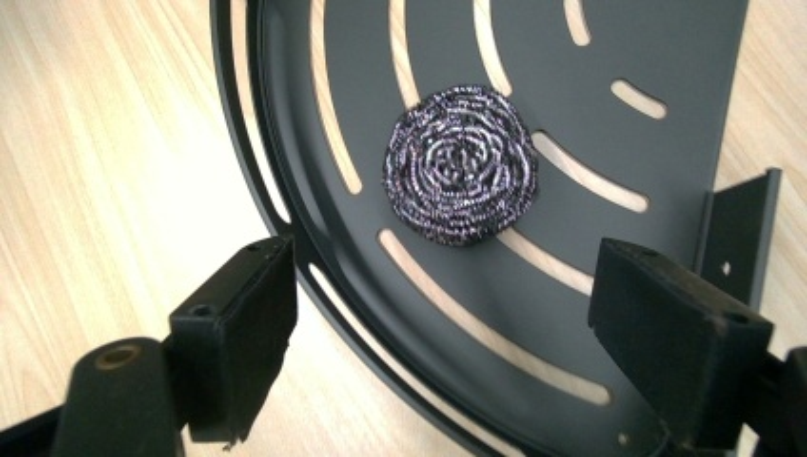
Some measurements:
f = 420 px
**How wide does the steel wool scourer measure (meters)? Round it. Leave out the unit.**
0.05

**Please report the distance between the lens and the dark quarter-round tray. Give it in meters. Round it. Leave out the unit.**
0.18

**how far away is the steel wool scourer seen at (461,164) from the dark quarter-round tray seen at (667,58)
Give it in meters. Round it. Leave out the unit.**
0.11

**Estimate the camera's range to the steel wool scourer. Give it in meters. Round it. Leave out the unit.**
0.15

